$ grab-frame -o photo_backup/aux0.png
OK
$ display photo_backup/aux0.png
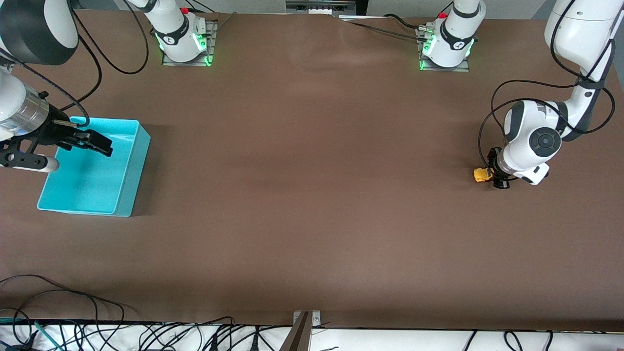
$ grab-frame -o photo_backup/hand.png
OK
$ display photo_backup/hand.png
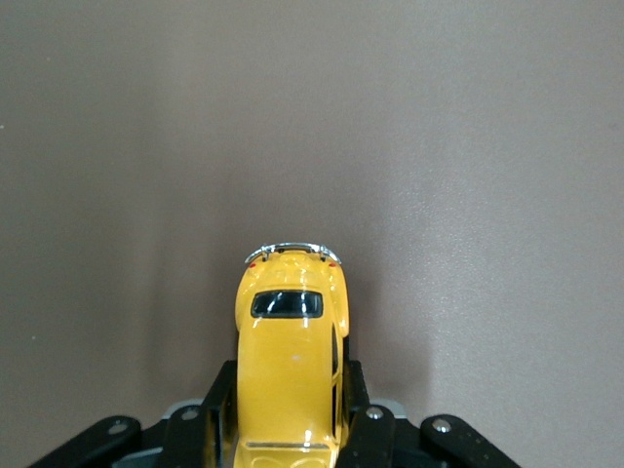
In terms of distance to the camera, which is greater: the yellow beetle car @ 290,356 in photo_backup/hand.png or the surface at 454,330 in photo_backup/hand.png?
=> surface at 454,330 in photo_backup/hand.png
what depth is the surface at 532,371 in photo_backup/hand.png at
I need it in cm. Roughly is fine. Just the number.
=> 15
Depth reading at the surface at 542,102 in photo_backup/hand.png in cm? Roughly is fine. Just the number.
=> 16
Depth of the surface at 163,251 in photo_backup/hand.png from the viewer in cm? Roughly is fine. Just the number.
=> 17
